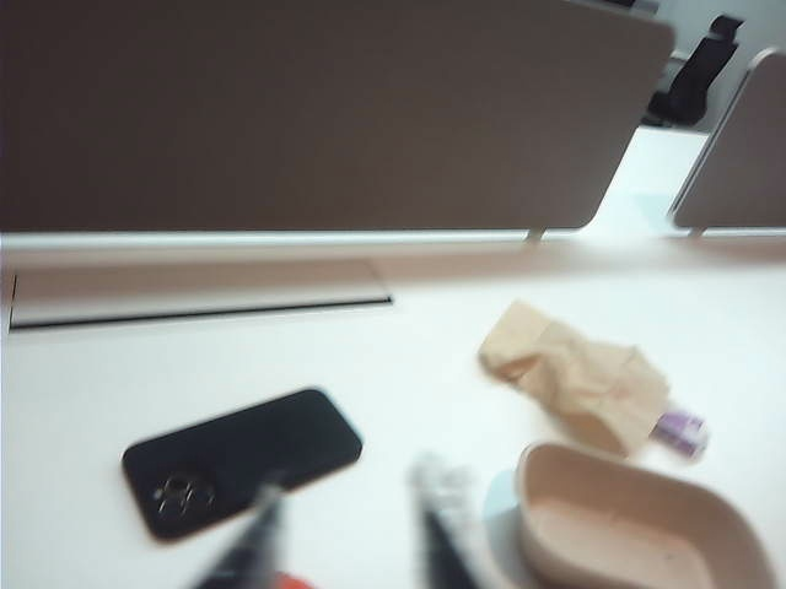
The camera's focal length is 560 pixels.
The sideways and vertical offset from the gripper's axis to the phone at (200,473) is 135 mm left and 221 mm down.
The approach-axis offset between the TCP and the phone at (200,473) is 218 mm.
